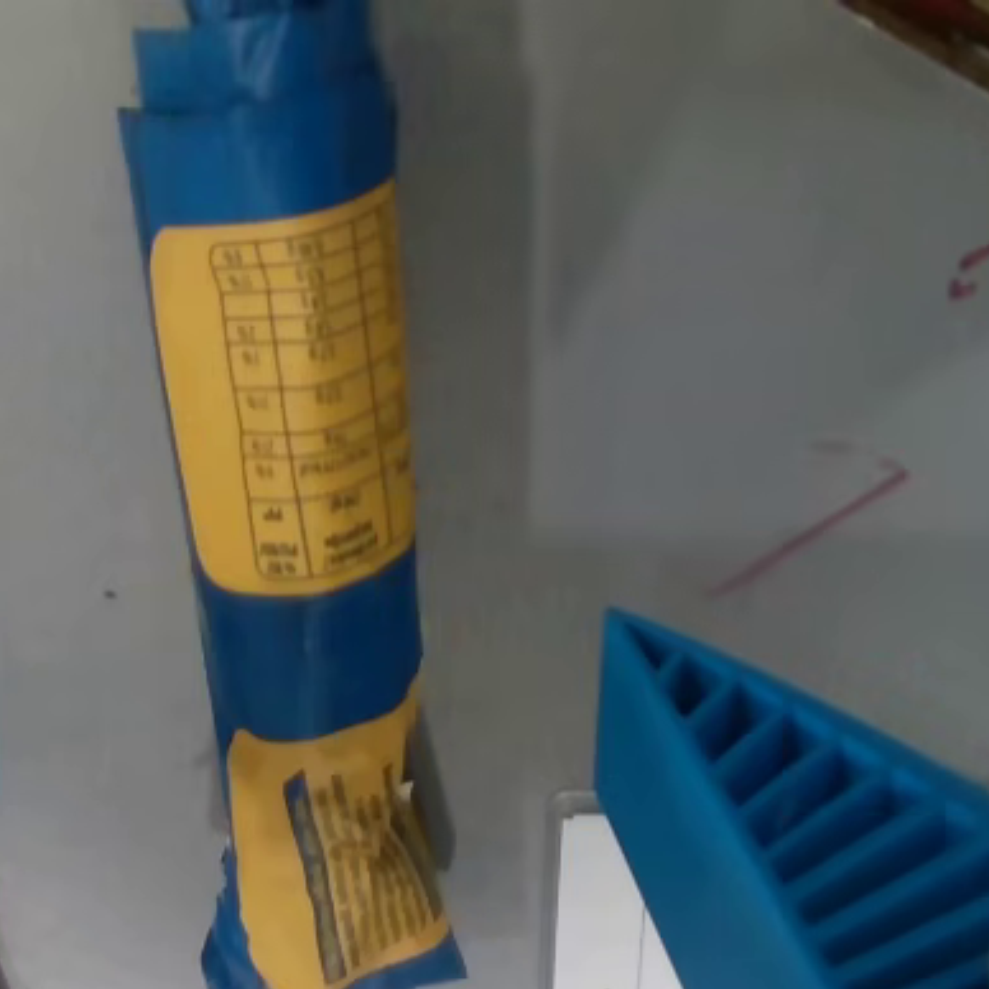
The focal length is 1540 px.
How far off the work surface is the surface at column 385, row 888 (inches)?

1.1

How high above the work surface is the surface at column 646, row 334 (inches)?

0.0

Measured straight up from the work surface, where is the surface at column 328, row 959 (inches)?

1.2

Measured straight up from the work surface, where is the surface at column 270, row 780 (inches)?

1.2

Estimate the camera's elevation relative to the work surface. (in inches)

8.7

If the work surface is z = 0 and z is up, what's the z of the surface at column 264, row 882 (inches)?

1.1

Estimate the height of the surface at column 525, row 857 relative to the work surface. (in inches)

0.0

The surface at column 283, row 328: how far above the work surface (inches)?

1.3

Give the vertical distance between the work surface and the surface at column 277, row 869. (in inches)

1.2

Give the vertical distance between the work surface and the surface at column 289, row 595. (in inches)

1.3

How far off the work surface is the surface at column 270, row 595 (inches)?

1.3

